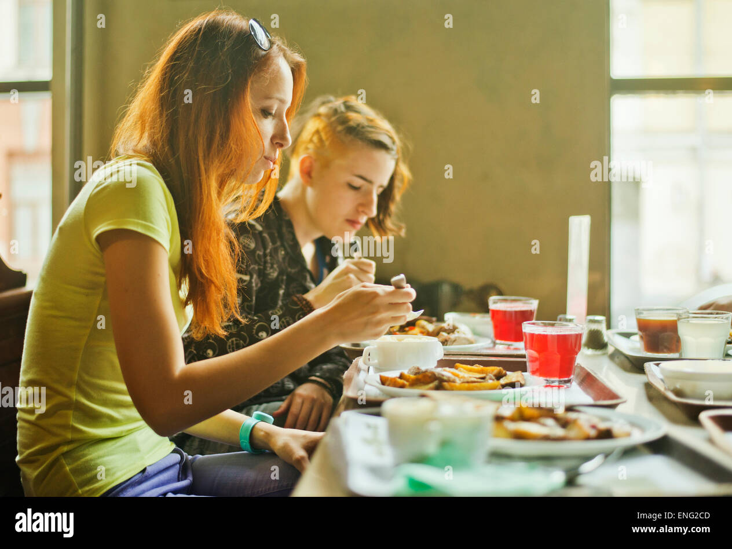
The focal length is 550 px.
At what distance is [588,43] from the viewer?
2716mm

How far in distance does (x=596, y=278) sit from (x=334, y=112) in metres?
1.57

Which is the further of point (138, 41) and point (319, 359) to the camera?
point (138, 41)

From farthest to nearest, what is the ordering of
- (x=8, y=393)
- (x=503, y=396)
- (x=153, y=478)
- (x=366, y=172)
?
(x=366, y=172), (x=8, y=393), (x=153, y=478), (x=503, y=396)

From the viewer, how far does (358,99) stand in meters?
2.79

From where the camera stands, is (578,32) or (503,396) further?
(578,32)

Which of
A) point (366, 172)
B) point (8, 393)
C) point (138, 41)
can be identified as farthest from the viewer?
point (138, 41)

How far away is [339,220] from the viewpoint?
6.82 feet

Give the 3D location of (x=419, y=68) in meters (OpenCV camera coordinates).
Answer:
(0.27, -1.04, 2.79)

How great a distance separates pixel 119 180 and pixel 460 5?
7.70 feet

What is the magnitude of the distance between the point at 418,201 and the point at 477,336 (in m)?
1.32

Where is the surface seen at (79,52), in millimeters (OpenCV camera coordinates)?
(-1362, -1051, 2624)

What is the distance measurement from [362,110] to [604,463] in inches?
69.5

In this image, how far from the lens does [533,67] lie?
275 centimetres

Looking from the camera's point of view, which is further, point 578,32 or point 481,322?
point 578,32

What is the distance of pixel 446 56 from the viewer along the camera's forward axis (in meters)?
2.78

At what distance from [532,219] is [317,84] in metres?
1.28

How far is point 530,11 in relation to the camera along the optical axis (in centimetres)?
271

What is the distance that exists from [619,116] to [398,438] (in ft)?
8.62

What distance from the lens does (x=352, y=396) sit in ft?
2.87

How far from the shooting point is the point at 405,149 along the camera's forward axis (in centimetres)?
284

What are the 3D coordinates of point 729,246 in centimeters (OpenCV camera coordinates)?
(172, -13, 263)

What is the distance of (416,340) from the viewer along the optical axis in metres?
1.10
